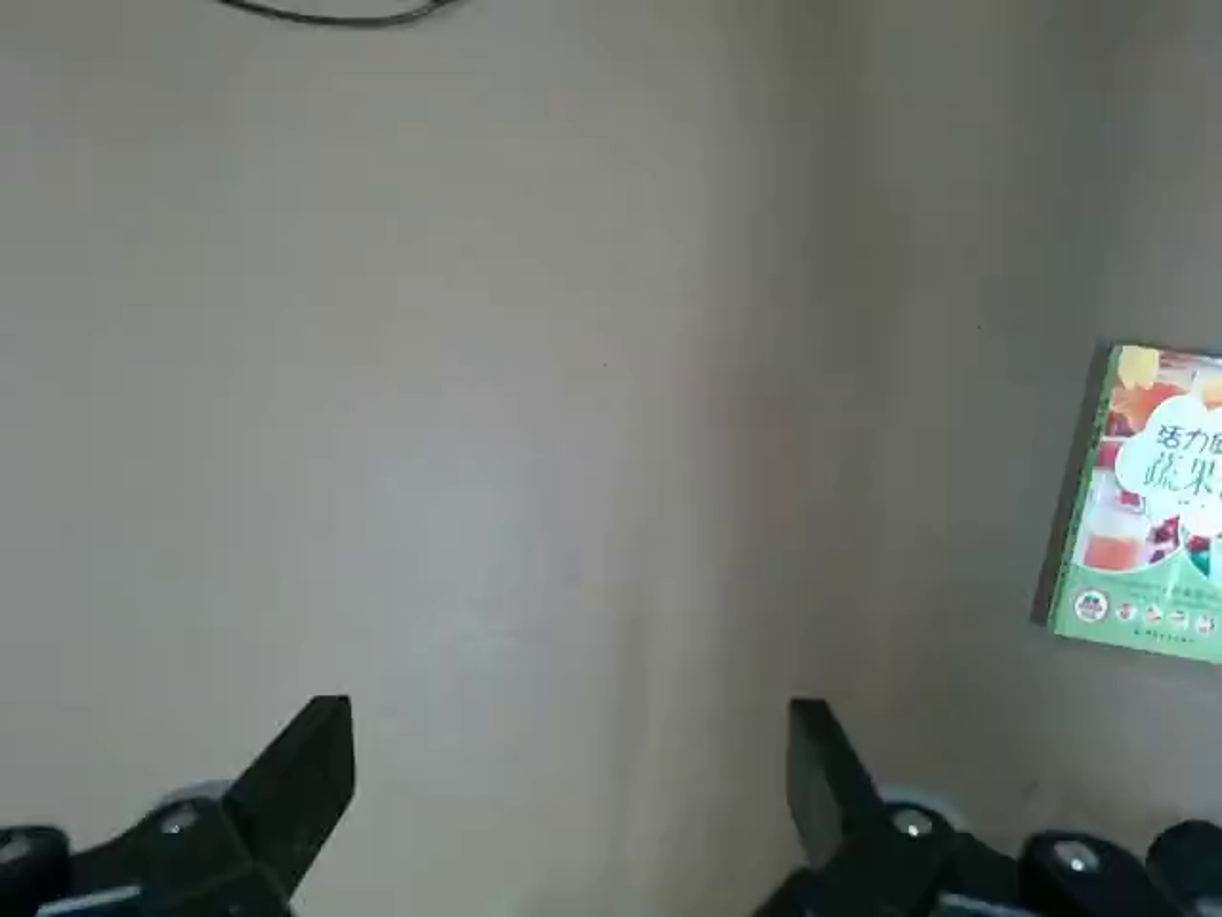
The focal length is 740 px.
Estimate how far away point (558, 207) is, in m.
0.584
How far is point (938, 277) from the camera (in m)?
0.586
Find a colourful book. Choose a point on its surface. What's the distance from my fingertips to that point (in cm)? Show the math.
Where the fingertips would meet: pixel (575, 709), depth ≈ 15.6 cm
Colourful book: pixel (1135, 558), depth ≈ 59.7 cm
Forward = object depth - fingertip depth = 59.7 - 15.6 = 44.1 cm
Right of the fingertips ≈ 43.2 cm
Down from the fingertips ≈ 2.2 cm
Straight-line distance = sqrt(forward^2 + right^2 + down^2) = sqrt(44.1^2 + 43.2^2 + 2.2^2) = 61.8 cm
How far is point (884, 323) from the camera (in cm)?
59.1
